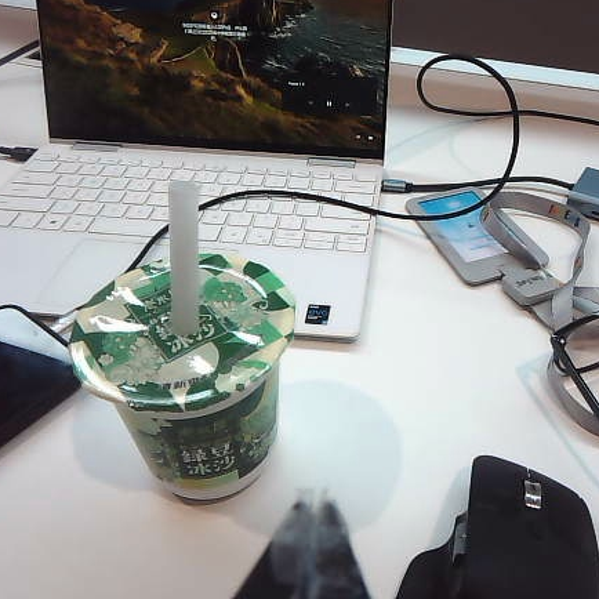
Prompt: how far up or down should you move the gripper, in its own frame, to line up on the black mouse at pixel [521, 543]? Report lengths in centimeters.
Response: 13.5 centimeters down

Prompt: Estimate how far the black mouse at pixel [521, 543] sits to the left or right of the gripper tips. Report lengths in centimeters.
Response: 6.6 centimeters right

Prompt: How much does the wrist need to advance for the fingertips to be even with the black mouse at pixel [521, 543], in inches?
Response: 3.5 inches

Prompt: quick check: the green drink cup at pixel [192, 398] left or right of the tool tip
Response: left

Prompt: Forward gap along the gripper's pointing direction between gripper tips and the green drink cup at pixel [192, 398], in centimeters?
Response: 10.6 centimeters

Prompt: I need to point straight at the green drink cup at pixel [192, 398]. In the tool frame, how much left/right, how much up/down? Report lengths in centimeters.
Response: 5.7 centimeters left, then 7.9 centimeters down

